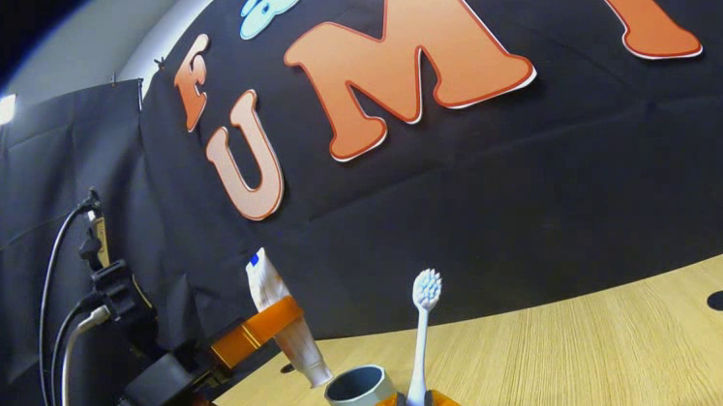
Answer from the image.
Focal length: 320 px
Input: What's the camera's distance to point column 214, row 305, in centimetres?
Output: About 89.3 cm.
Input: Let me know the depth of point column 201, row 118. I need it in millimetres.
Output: About 780 mm.
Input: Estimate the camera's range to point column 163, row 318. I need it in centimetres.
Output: About 84.1 cm.
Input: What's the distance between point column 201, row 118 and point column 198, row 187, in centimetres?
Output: About 23.4 cm.
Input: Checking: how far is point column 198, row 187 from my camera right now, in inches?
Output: About 33.8 in.
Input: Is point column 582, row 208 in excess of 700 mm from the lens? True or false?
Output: False.
